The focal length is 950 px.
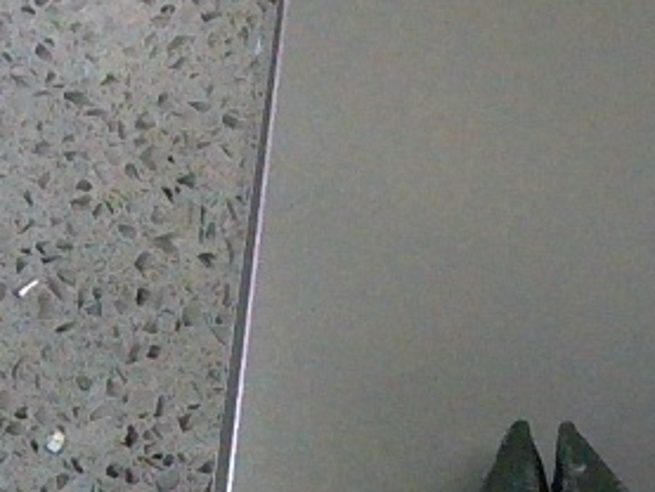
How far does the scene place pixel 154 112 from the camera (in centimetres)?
14.2

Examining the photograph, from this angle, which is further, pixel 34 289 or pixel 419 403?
pixel 34 289

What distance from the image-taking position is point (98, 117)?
141 millimetres

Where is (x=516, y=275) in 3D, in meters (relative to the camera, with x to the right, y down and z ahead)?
(0.023, 0.004, 0.114)

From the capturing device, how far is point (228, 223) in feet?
0.449

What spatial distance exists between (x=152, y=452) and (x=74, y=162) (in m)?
0.043

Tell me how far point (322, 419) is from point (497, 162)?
40 mm

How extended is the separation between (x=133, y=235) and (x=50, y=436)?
0.096ft

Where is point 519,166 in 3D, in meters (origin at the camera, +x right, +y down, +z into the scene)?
(0.025, -0.010, 0.121)

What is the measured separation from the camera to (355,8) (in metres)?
0.138

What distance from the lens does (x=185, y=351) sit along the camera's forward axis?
0.432 ft

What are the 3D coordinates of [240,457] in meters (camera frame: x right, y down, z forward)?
(-0.010, 0.026, 0.115)

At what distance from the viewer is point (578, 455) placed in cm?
8.5

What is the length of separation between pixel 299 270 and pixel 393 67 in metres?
0.033

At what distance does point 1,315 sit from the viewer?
0.432 ft

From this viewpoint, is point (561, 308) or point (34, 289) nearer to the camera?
point (561, 308)

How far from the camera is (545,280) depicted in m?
0.114

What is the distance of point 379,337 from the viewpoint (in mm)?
117

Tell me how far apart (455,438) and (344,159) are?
1.62 inches
